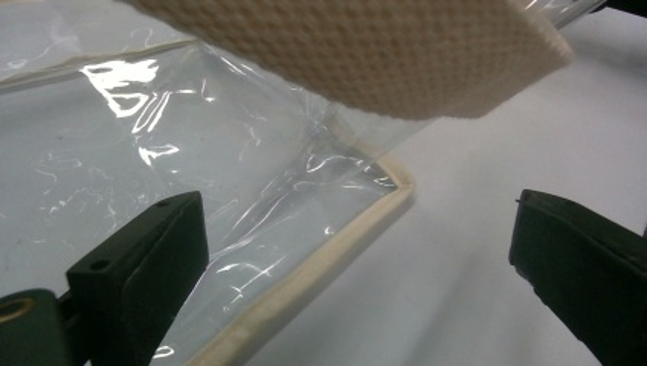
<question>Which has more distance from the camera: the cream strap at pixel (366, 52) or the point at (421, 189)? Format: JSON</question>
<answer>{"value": "point at (421, 189)"}</answer>
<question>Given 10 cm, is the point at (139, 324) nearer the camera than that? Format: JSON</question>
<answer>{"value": true}</answer>
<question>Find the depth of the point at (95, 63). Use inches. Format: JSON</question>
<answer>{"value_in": 10.0}</answer>
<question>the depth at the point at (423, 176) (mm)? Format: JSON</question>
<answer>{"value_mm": 198}</answer>
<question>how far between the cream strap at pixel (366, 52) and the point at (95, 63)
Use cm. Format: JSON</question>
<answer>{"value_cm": 28.7}</answer>
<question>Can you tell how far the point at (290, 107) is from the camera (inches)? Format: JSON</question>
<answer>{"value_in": 9.3}</answer>
